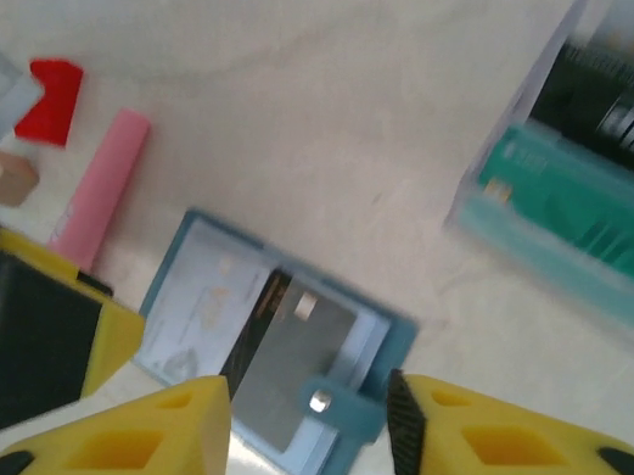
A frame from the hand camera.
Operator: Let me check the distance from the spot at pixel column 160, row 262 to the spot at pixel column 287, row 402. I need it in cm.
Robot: About 12.3 centimeters apart.
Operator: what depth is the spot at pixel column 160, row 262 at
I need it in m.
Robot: Maybe 0.309 meters.
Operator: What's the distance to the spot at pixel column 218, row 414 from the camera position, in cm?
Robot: Its depth is about 8.5 centimeters.
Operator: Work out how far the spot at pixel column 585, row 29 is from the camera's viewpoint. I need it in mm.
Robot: 204 millimeters from the camera.
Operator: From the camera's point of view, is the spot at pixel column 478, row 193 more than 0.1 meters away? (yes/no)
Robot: yes
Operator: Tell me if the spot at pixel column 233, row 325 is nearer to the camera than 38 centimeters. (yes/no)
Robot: yes
